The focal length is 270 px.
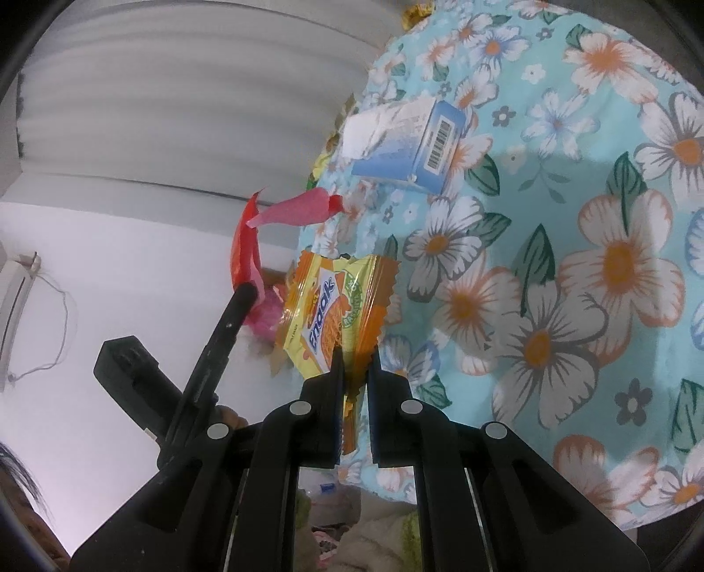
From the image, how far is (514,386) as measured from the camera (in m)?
0.087

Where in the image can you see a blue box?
[409,145]

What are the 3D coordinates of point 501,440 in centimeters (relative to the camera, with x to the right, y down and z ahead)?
(4.1, 4.2, 6.1)

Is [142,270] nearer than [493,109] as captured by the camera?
No

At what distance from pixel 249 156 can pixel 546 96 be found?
4.050 ft

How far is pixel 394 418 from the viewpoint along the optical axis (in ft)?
0.258

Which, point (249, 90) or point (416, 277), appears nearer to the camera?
point (416, 277)

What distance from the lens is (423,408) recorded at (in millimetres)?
78

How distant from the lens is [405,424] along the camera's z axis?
0.075 meters

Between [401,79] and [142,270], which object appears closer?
[401,79]

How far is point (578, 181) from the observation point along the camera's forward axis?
0.071 m

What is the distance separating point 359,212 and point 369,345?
161 millimetres

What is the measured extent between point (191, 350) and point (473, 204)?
1.279 metres

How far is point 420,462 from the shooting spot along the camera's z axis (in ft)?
0.203

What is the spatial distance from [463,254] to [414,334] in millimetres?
52

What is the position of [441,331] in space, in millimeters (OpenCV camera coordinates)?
(41, 19, 129)

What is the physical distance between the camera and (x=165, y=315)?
100.3 centimetres

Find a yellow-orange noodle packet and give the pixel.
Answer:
(335, 308)

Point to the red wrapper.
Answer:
(244,247)

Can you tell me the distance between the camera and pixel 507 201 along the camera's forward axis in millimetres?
103
